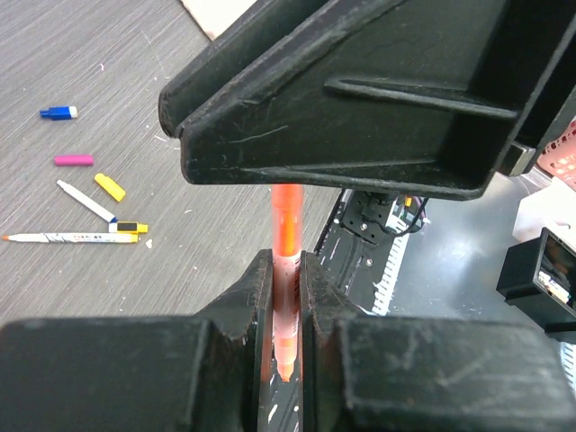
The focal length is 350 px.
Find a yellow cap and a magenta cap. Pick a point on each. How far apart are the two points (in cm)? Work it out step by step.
Yellow cap: at (109, 184), depth ≈ 43.3 cm
Magenta cap: at (67, 159), depth ≈ 42.6 cm
Difference in the image plane ≈ 5.7 cm
Depth difference = 43.3 - 42.6 = 0.7 cm
Total distance = √(difference in the image plane² + depth difference²) = √(5.7² + 0.7²) = 5.7 cm
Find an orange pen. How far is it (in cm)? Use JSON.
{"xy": [286, 195], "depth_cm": 10.5}
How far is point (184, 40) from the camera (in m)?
0.571
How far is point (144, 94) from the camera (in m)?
0.508
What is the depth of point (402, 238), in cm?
57.4
